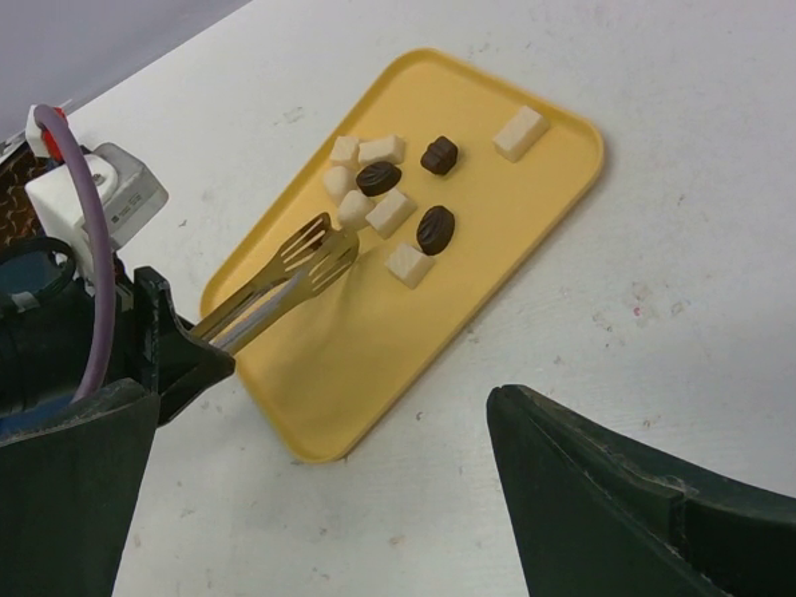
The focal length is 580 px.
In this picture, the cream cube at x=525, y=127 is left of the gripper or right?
Right.
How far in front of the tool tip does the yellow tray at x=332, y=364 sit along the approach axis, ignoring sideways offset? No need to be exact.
0.18 m.
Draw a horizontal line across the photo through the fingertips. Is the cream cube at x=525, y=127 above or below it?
Above.
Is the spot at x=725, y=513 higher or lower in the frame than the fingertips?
Lower.
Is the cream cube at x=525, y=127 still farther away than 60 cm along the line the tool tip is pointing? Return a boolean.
False
